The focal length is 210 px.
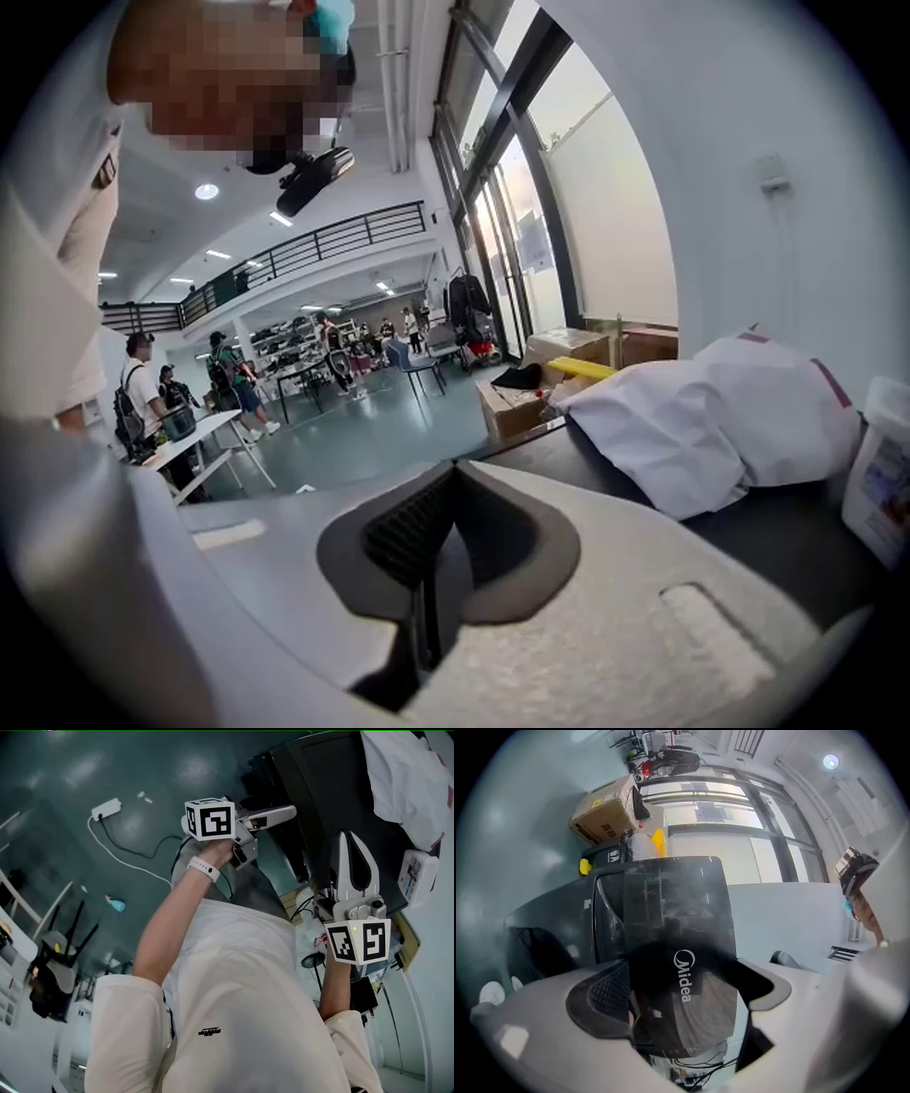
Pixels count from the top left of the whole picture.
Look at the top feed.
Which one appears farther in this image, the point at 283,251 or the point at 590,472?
the point at 283,251

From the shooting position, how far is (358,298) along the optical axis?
5179 mm

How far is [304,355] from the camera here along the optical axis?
165.79 inches

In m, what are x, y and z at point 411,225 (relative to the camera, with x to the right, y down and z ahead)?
(-0.940, -2.977, 4.431)

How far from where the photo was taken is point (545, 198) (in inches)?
50.99

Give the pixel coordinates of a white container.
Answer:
(885, 490)

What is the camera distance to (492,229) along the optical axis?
2257mm

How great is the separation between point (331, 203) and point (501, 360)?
17.203 feet

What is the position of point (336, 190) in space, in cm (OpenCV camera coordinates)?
(-279.6, -395.1, 404.2)

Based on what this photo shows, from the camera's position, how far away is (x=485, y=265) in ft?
9.13

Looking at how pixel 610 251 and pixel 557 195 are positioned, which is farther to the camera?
pixel 557 195

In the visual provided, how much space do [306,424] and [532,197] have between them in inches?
145.79

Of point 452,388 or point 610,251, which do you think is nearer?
point 610,251

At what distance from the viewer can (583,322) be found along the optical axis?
1.42 m

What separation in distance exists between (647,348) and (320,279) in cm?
549.2

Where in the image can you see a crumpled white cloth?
(711, 413)

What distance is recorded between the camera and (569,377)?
3.172 ft

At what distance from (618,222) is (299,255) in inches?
229.52

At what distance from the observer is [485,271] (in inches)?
110.85
